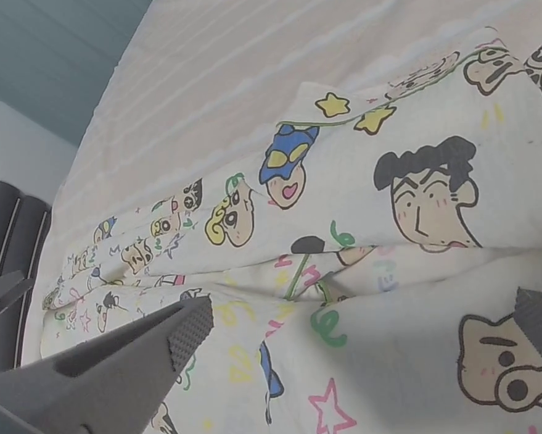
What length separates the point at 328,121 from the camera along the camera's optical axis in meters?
0.18

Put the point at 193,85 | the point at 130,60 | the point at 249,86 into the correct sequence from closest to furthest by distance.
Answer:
the point at 249,86
the point at 193,85
the point at 130,60

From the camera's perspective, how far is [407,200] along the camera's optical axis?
4.64 inches

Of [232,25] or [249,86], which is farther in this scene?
[232,25]

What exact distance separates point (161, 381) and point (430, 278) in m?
0.12

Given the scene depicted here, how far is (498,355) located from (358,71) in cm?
20.0

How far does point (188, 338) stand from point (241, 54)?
0.34 meters

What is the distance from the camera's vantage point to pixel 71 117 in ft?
6.43

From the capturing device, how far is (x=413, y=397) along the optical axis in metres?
0.10

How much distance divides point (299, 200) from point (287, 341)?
68 millimetres

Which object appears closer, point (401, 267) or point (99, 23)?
point (401, 267)

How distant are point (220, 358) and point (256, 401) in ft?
0.11

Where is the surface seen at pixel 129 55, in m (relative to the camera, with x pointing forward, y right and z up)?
(0.873, -0.450, 0.454)

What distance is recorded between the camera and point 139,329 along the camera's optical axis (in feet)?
0.26

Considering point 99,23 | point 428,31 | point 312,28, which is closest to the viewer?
point 428,31

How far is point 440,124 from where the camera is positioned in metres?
0.12

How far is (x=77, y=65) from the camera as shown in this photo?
1.64m

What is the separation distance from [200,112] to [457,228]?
0.32 metres

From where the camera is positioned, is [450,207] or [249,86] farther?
[249,86]

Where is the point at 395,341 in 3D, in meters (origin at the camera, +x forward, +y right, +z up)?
(0.110, 0.043, -0.047)

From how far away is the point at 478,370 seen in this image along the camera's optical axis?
0.09m

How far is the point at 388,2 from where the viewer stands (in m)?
0.21

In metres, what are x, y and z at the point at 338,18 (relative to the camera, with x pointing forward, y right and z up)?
(0.253, 0.056, 0.182)
